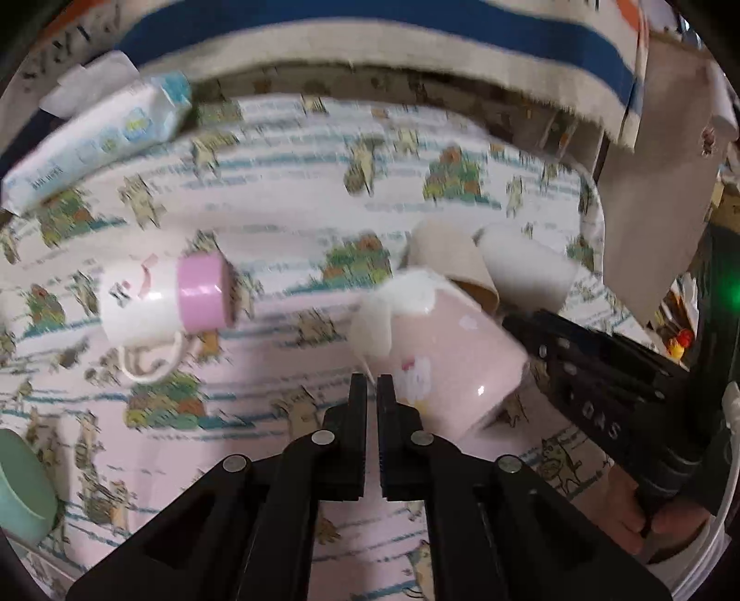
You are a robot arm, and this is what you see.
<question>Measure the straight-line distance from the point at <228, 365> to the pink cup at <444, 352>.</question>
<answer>The distance is about 16.2 centimeters.</answer>
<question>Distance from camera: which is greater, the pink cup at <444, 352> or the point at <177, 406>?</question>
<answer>The point at <177, 406> is the farther one.</answer>
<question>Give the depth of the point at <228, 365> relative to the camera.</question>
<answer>The point at <228, 365> sits about 19.9 centimeters away.</answer>
